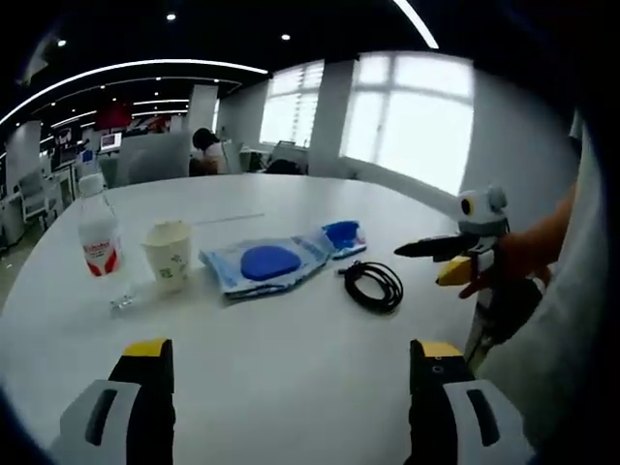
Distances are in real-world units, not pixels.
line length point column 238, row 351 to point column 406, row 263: 0.395 meters
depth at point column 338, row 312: 0.277 meters
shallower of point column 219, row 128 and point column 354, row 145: point column 354, row 145
